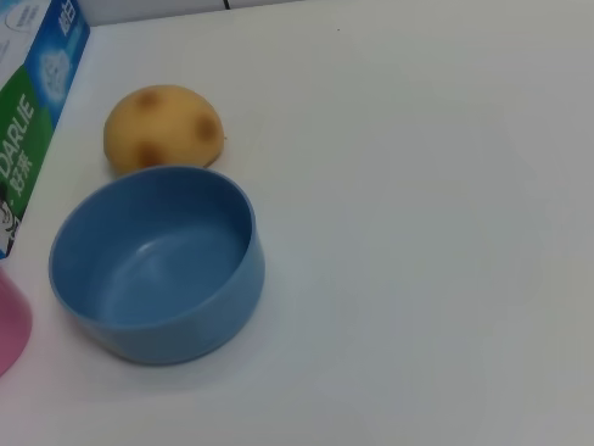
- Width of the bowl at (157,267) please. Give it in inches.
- 4.3 in
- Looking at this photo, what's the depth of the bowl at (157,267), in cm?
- 45.6 cm
